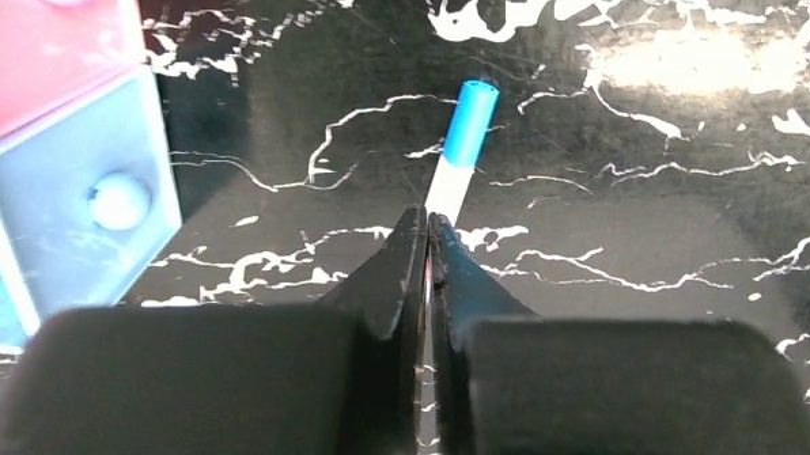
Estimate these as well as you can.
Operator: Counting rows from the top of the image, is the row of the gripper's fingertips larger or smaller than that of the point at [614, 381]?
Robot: Smaller
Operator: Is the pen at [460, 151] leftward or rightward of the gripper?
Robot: Right
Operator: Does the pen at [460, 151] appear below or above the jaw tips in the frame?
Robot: Above
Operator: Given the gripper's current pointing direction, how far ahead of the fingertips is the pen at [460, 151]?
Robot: Around 4.6 centimeters
